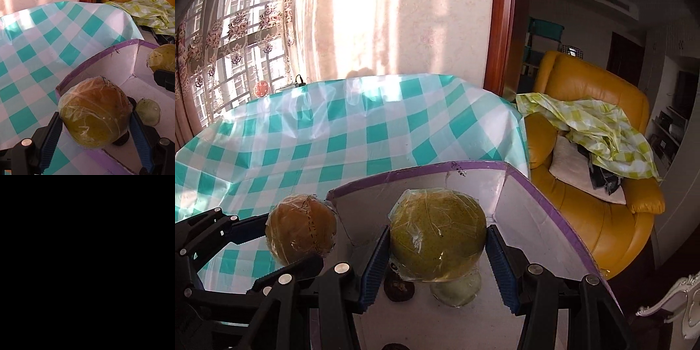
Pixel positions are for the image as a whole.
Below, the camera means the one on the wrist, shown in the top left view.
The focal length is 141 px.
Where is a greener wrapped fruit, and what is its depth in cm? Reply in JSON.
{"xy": [169, 62], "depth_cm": 13.4}
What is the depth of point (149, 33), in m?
0.996
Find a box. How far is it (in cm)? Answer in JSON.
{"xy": [97, 64], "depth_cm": 26.5}
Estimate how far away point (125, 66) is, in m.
0.349
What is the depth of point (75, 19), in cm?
43.4
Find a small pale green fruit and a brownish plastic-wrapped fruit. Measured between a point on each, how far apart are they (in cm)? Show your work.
Small pale green fruit: at (148, 115), depth ≈ 25.3 cm
Brownish plastic-wrapped fruit: at (95, 112), depth ≈ 9.6 cm
Gap in the image plane ≈ 11.1 cm
Depth gap = 25.3 - 9.6 = 15.7 cm
Distance = √(gap in the image plane² + depth gap²) = √(11.1² + 15.7²) = 19.2 cm
